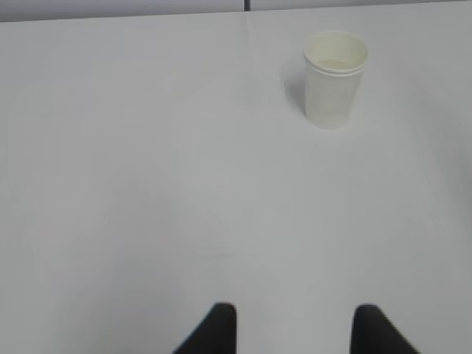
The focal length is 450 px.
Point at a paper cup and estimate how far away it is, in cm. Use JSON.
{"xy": [336, 54], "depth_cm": 50.2}
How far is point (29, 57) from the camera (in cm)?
56.8
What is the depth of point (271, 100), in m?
0.55
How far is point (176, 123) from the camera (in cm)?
50.9
